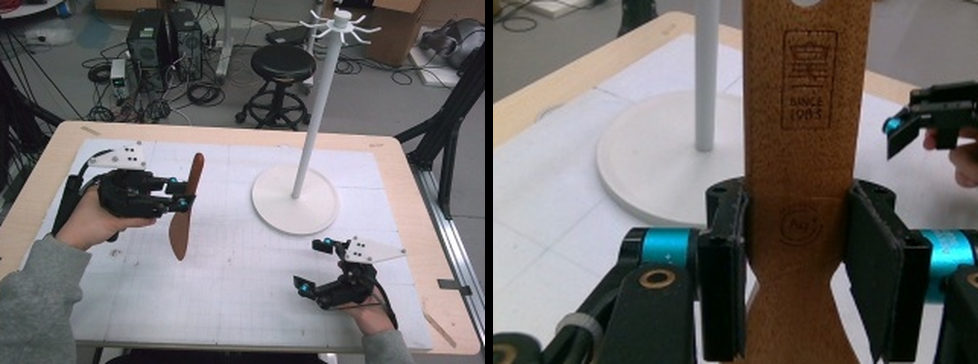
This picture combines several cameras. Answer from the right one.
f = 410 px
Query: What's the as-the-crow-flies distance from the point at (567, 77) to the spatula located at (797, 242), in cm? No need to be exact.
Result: Roughly 53 cm in a straight line.
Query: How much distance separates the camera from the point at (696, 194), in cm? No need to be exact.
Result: The depth is 37 cm.
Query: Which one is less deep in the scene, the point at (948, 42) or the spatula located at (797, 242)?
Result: I'd say the spatula located at (797, 242).
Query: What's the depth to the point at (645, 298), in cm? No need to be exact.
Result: It's about 6 cm away.
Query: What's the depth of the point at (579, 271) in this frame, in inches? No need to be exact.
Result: Approximately 12 in.
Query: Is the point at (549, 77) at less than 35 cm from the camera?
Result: no
